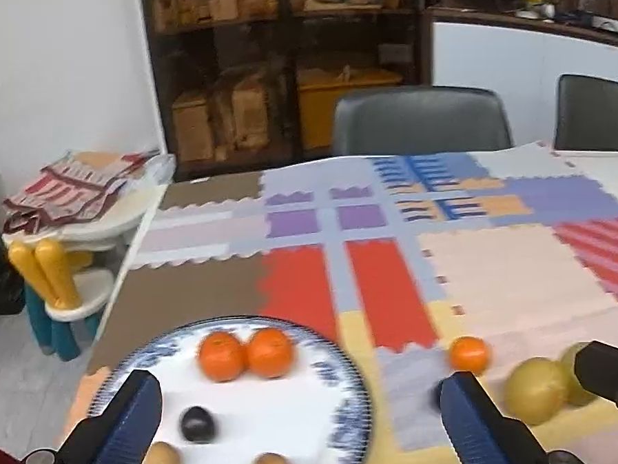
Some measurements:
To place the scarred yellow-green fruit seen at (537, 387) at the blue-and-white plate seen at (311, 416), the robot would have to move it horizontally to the left in the image.
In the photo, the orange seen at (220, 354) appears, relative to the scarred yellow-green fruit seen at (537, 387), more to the left.
